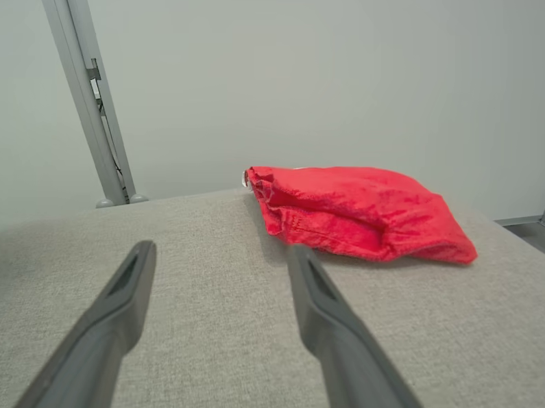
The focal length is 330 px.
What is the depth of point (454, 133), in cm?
67.2
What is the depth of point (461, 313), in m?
0.211
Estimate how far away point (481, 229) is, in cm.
29.9
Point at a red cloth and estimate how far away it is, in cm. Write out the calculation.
Location: (359, 212)
Edges: (261, 211), (452, 216)
Apparent span = sqrt((452 - 261)^2 + (216 - 211)^2) = 191 px
Physical span: about 15.0 cm
Depth = focal length * physical span / apparent span = 330 * 15.0 / 191 = 25.9 cm
